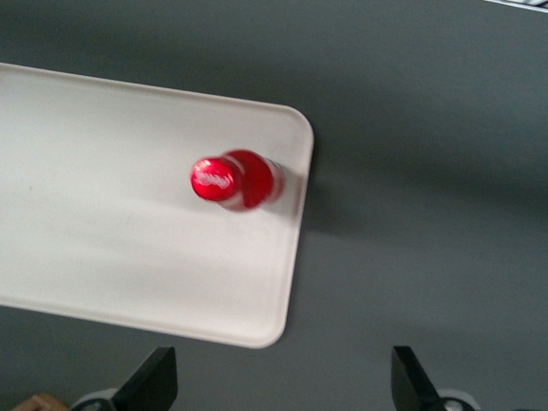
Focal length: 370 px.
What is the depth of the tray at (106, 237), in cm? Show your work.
Actual size ≈ 27.1 cm
Edge pixels: (120, 324), (156, 88)
Size in the image = √((156 - 120)² + (324 - 88)²) = 239 px
Distance from the camera = focal length · actual size / size in the image = 370 · 27.1 / 239 = 42.0 cm
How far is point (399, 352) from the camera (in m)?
0.132
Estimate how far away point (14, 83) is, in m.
0.398
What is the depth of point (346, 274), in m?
0.410
